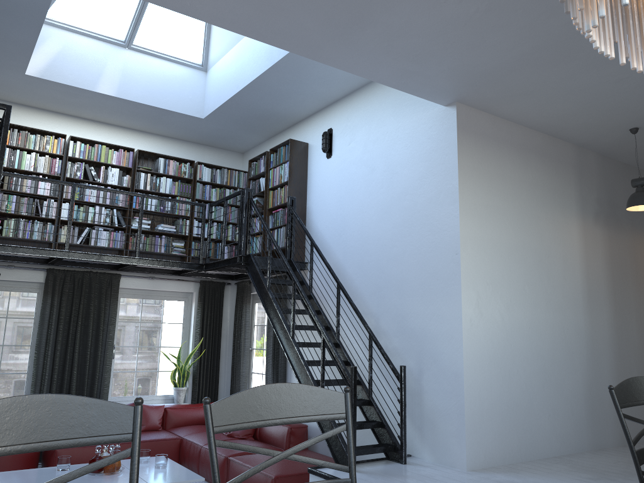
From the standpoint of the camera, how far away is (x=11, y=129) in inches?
278

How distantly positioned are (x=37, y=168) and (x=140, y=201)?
1380 millimetres

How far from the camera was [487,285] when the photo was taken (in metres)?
5.18

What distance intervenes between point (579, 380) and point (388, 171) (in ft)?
9.63

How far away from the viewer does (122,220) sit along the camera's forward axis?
302 inches

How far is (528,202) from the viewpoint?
18.9ft

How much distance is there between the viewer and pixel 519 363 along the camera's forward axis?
5267mm

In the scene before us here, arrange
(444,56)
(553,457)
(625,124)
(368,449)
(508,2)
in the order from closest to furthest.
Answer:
(508,2) < (444,56) < (368,449) < (553,457) < (625,124)

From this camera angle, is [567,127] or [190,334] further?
[190,334]

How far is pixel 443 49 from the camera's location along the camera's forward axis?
14.4ft

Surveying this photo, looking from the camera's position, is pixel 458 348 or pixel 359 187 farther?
pixel 359 187

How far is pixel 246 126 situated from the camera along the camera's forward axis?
316 inches

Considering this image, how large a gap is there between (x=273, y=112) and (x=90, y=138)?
2657 mm

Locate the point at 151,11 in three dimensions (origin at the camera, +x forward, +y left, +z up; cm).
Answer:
(700, 214, 261)

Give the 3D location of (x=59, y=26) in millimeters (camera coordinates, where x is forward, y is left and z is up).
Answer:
(6823, 3215, 2356)

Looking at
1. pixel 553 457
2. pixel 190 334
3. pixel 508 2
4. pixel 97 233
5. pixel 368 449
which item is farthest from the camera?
pixel 190 334

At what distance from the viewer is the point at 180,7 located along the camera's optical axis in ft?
12.8

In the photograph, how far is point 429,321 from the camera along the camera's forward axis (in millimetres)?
5238

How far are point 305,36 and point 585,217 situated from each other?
3.99m

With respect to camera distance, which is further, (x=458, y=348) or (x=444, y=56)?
(x=458, y=348)

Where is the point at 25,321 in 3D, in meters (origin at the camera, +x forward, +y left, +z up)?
(7.18, 3.82, -1.31)

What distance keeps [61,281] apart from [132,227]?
3.74 feet

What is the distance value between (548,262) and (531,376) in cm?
120
